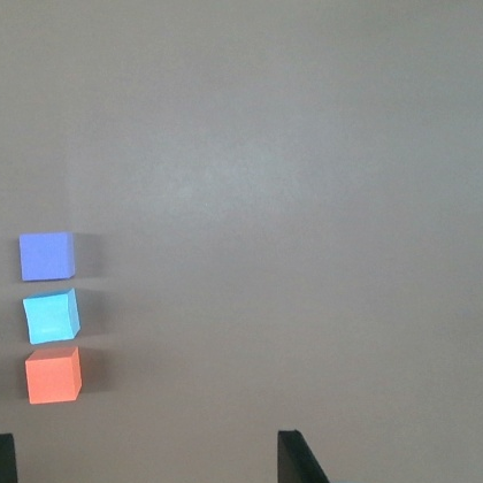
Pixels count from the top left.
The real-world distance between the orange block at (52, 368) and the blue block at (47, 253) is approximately 15.4 centimetres.
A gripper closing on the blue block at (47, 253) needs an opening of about 6.7 centimetres.
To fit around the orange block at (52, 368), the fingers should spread 6.9 centimetres.
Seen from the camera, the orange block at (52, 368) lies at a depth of 59.6 centimetres.
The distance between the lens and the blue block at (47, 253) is 57.7 centimetres.
